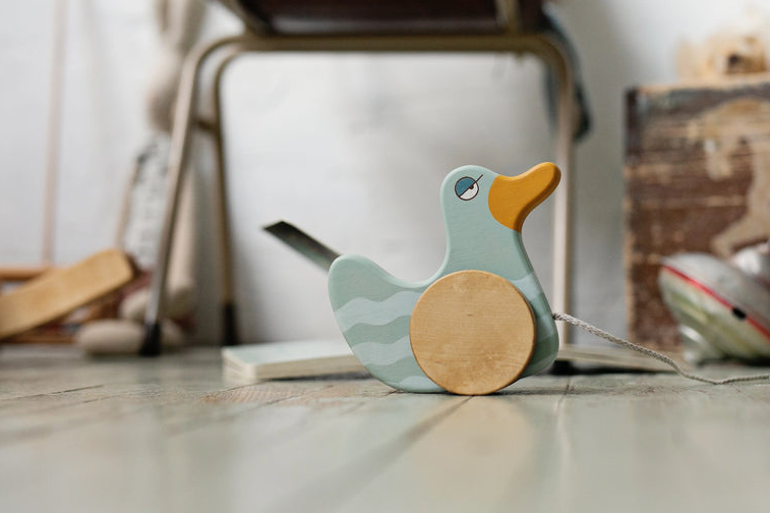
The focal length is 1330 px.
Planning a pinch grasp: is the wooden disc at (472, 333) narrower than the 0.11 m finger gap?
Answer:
Yes.
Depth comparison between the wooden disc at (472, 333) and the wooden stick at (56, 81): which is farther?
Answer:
wooden stick
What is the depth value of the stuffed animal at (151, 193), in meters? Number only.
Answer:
1.55
